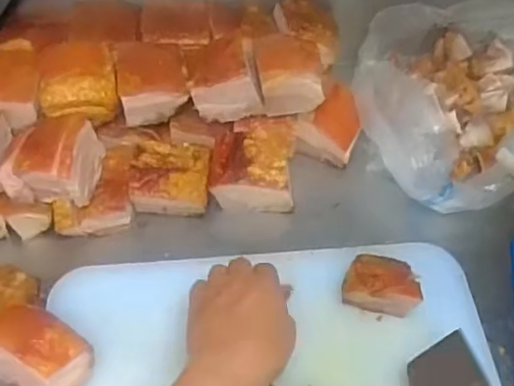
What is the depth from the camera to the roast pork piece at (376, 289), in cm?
55.3
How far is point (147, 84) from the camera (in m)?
0.643
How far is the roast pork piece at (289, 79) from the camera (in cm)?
66.9
